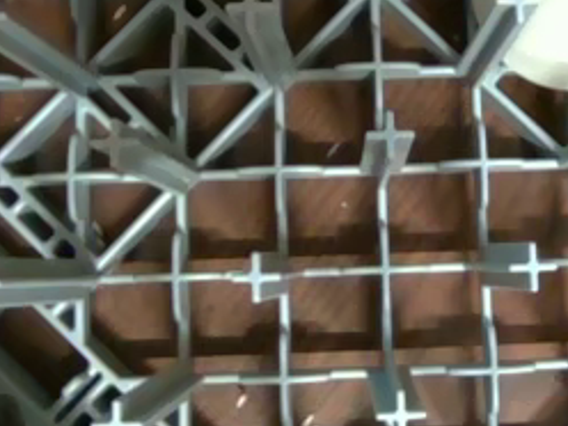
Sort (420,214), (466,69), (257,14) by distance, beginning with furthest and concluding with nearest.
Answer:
(420,214), (466,69), (257,14)

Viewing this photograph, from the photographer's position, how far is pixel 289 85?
0.293m

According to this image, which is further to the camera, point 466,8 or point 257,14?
point 466,8

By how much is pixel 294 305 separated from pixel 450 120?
95mm

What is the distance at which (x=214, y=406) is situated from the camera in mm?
294

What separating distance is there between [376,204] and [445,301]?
0.151ft

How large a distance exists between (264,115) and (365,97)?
0.132ft

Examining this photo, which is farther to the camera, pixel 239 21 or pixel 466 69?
pixel 466 69

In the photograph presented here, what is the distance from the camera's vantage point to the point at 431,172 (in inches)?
10.94

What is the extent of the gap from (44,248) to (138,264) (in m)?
0.034

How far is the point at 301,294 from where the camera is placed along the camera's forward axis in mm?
293

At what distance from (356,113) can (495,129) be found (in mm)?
55

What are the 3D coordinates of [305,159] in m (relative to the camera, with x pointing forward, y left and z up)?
(0.293, -0.010, 0.021)

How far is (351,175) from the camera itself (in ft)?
0.910

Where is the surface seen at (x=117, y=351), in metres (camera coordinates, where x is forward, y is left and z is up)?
(0.299, 0.062, -0.053)

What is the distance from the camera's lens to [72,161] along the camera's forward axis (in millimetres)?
284

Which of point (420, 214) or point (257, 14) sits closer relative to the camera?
point (257, 14)

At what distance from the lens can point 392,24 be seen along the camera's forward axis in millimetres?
286

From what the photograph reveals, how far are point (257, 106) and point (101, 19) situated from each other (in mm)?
74

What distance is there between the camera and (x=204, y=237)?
0.975 ft

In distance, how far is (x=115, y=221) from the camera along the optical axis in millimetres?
298

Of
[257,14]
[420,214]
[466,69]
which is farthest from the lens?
[420,214]

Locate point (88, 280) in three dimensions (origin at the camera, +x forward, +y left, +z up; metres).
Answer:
(0.274, 0.068, -0.023)
